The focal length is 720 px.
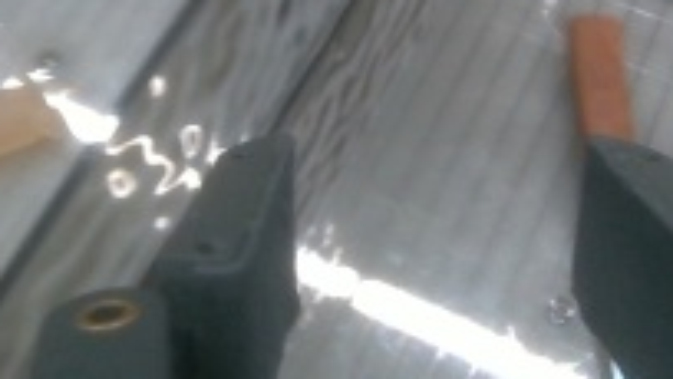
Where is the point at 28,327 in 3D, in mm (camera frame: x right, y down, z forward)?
(-62, 27, 149)

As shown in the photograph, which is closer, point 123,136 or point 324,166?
point 123,136

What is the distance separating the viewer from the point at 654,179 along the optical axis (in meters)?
0.086

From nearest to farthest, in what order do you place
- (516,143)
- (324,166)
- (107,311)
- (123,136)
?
1. (107,311)
2. (123,136)
3. (324,166)
4. (516,143)

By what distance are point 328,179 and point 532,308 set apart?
0.069 meters

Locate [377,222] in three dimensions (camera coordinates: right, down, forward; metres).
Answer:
(0.012, 0.009, 0.214)

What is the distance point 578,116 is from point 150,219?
0.131 meters

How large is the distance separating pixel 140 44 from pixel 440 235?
0.118 meters

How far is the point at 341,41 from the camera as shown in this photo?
164mm

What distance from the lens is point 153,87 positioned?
15.3cm

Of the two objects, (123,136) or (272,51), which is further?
(272,51)

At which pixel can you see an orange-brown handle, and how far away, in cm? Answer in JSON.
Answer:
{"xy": [602, 77], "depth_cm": 21.9}

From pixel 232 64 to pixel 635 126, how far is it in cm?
12.6

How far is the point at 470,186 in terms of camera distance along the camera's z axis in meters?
0.216

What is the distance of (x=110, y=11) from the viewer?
0.246 metres

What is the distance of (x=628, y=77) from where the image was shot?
22.5 centimetres

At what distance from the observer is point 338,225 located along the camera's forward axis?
214 mm

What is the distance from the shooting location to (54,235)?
0.471ft
